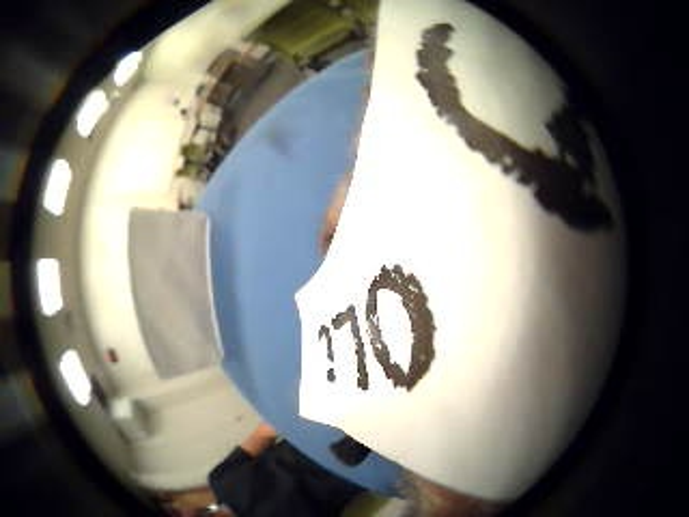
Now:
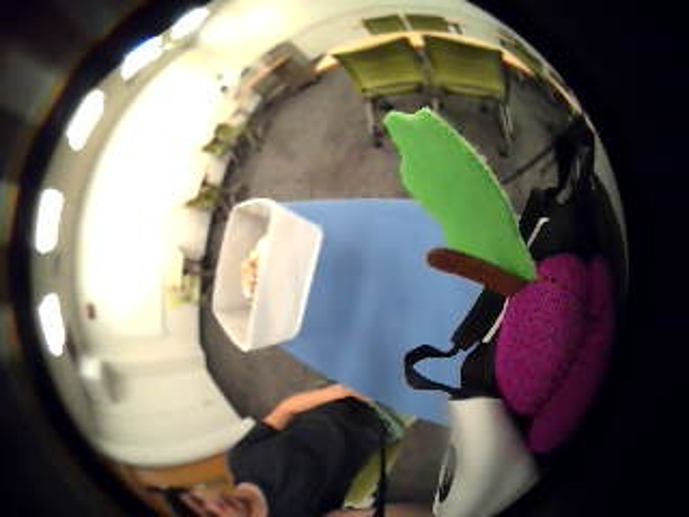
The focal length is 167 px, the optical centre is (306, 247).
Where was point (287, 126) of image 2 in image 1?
[249, 125]
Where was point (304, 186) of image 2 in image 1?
hidden
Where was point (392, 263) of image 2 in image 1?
[272, 244]
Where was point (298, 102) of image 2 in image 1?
[254, 99]
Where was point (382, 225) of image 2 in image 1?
[254, 177]
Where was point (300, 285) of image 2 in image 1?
[200, 302]
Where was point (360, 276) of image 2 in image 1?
[244, 279]
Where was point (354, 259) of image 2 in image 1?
[236, 252]
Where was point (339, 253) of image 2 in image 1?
[225, 246]
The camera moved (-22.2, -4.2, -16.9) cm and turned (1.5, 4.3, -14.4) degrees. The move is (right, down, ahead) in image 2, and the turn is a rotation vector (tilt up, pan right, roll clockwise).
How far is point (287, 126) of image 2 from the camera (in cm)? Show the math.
Same point in image 1: (249, 125)
Lens distortion: too large to triangulate
Depth by eye: about 210.0 cm
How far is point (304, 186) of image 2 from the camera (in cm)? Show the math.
Same point in image 1: hidden, so can't triangulate
Depth by eye: about 163.0 cm
